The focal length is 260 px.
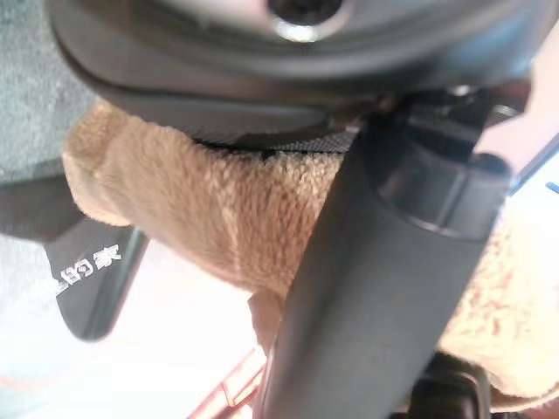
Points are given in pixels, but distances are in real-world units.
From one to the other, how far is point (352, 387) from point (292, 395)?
0.021 m

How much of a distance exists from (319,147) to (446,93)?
0.034 meters

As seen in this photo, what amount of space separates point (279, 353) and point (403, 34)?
0.085 metres

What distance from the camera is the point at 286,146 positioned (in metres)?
0.075

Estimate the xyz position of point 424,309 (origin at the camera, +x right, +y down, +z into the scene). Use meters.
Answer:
(0.029, 0.019, 0.058)

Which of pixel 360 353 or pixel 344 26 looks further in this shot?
pixel 360 353

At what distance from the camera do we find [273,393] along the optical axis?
3.43 inches

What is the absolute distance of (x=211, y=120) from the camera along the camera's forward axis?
0.064 m

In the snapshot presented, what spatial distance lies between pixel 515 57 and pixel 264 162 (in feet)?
0.196

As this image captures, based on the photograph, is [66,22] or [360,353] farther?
[360,353]

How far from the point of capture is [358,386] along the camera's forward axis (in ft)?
0.231

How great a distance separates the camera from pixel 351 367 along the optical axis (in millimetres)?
68

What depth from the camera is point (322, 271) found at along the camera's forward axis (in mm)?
66

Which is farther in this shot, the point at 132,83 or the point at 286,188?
the point at 286,188

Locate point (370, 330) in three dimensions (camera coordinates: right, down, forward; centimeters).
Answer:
(1.8, 2.5, 6.2)

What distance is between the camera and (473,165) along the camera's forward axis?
49mm

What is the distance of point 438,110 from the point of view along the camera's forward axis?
5.0 centimetres

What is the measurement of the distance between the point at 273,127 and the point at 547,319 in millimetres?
113

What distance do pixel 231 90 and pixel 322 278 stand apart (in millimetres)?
47

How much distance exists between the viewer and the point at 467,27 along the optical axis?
0.133 feet

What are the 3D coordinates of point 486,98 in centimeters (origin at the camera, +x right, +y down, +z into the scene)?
(3.6, -2.3, 5.0)
